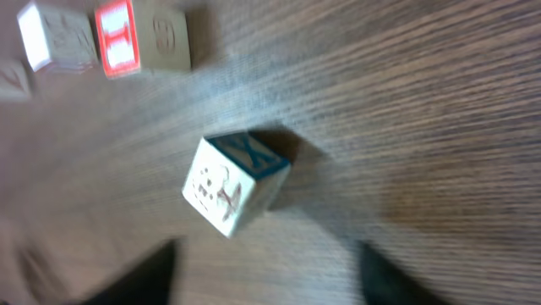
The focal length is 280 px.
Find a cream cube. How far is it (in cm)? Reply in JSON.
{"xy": [13, 77], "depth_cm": 24.8}
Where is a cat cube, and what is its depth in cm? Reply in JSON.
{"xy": [55, 26], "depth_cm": 16.7}
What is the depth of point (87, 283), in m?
0.265
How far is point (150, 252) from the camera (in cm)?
19.6
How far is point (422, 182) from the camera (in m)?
0.096
